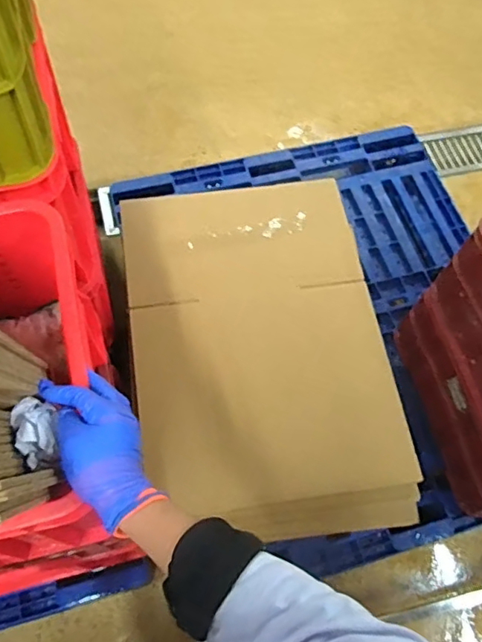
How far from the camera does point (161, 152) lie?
1886mm

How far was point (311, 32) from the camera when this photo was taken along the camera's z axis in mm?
2173

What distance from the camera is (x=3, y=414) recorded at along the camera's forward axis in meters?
0.47

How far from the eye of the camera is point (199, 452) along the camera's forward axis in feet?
2.98

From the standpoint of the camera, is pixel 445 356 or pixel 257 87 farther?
pixel 257 87

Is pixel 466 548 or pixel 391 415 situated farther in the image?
pixel 466 548

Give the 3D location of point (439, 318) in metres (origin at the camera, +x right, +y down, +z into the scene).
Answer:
(0.438, -0.005, 1.183)

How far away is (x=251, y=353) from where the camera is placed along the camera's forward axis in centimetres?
99.6

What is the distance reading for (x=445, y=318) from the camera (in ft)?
3.81

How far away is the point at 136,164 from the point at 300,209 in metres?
0.91

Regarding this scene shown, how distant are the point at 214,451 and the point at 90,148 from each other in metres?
1.32

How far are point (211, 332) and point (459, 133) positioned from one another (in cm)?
147.1

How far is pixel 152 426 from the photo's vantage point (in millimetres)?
913

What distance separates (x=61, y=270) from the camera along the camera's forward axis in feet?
1.84

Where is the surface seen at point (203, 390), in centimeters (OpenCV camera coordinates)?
(-6.9, 12.8, 95.7)

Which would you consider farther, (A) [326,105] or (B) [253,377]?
(A) [326,105]

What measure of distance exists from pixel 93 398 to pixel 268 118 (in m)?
1.72

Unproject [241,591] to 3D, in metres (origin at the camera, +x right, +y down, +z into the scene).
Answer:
(0.000, 0.199, 0.380)

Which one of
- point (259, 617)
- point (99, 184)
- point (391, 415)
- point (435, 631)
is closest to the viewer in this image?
point (259, 617)

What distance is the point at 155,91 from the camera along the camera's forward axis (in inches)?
77.25

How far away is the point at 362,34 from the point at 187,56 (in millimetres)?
720

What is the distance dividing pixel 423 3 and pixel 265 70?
79.3 cm

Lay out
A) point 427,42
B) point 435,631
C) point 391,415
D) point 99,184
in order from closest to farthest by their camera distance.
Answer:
point 391,415, point 435,631, point 99,184, point 427,42
